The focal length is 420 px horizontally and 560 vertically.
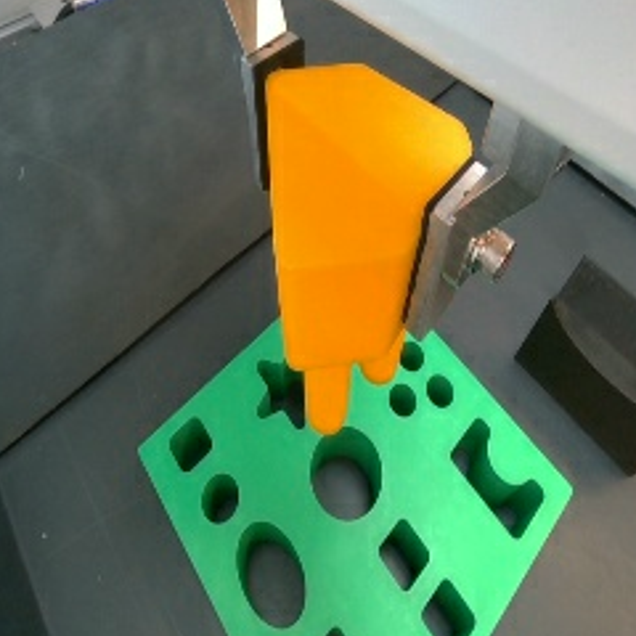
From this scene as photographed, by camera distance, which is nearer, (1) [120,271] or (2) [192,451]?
(2) [192,451]

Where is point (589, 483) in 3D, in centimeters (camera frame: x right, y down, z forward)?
(23.1, 10.6, 34.9)

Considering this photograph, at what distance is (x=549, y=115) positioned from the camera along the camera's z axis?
6.5 centimetres

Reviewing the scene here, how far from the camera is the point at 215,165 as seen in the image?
0.416 m

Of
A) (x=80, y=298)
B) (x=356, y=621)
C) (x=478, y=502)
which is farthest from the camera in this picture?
(x=80, y=298)

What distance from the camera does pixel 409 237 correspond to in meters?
0.113

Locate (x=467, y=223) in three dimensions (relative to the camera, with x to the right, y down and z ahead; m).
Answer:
(0.038, -0.018, 0.104)

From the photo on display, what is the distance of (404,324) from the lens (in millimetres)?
138

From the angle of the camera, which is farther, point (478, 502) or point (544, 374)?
point (544, 374)

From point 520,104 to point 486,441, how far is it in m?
0.285

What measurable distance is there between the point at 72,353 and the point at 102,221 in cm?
9.2

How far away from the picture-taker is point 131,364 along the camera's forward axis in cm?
38.9

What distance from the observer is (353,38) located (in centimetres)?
49.6

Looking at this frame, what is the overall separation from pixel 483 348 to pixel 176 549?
1.003 feet

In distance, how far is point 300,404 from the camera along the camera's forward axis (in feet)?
1.234

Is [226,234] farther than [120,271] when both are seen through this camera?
Yes

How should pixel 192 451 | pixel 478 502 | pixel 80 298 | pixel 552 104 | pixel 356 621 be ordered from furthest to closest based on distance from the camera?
pixel 80 298 > pixel 192 451 > pixel 478 502 > pixel 356 621 > pixel 552 104

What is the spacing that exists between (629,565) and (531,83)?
37.6 centimetres

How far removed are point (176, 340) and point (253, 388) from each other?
116 millimetres

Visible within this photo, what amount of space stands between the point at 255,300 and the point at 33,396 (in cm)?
20.4

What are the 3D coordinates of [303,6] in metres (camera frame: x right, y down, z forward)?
(-0.017, -0.266, 0.469)

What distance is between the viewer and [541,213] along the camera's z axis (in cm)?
48.3

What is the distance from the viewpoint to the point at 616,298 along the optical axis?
1.288 ft
